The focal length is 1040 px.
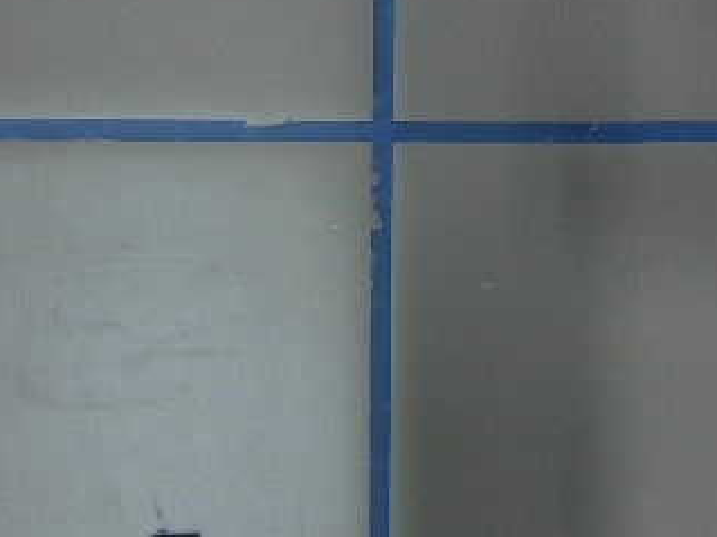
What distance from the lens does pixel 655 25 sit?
48.1 centimetres

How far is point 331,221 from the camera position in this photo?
49.5 centimetres

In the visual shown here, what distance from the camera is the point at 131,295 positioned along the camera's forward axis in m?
0.500

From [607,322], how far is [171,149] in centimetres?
22.3

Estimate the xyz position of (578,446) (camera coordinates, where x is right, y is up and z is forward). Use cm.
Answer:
(10.7, -8.6, 50.9)

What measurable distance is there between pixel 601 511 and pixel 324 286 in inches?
6.87

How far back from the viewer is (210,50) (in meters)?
0.484

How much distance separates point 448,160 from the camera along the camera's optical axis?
19.31 inches

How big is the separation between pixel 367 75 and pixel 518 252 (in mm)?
111

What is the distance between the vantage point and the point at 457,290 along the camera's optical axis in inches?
19.65

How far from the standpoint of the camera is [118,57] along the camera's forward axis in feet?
1.591

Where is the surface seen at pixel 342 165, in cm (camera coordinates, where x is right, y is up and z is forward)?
(-0.7, 4.9, 49.1)

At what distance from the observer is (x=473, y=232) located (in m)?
0.495

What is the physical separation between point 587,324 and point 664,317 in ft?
0.123

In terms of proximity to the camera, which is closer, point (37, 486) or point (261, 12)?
point (261, 12)

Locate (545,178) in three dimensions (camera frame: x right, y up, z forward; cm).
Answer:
(8.9, 4.3, 49.1)

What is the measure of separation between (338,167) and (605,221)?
13.1 cm

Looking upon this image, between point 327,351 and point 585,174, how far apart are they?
0.150 m

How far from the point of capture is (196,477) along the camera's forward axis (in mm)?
512
